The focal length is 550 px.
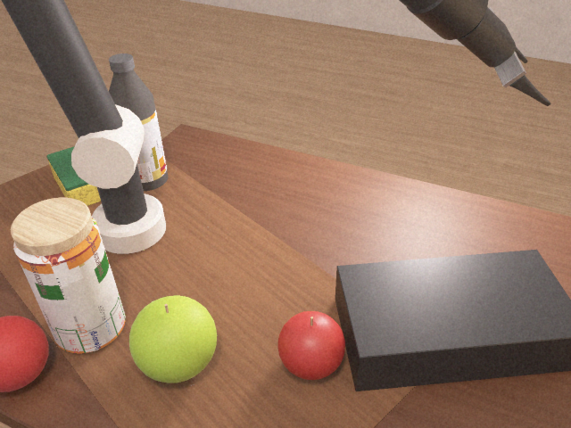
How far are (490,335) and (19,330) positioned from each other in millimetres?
440

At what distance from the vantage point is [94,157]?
595 millimetres

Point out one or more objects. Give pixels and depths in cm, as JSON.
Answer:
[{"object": "jar", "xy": [69, 273], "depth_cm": 49.1}, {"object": "box", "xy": [452, 319], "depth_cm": 52.1}]

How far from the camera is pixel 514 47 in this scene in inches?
20.91

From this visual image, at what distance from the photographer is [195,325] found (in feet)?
1.650

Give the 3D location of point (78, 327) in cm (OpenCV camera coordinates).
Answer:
(-20.3, 11.1, 53.3)

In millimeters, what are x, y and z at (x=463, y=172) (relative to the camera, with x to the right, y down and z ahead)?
(674, -157, 2065)

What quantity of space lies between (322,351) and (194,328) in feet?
0.393

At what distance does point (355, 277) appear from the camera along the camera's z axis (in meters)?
0.566

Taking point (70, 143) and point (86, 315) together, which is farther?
point (70, 143)

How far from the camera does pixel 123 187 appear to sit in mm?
639

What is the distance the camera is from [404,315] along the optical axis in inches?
20.71

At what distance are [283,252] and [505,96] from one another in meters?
2.202

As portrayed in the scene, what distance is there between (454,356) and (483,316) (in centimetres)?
5.2

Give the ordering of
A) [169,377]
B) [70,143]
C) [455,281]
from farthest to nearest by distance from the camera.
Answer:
[70,143]
[455,281]
[169,377]

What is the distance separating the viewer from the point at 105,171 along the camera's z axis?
0.607 meters

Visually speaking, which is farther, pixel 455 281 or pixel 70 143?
pixel 70 143

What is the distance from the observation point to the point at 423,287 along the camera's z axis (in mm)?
554
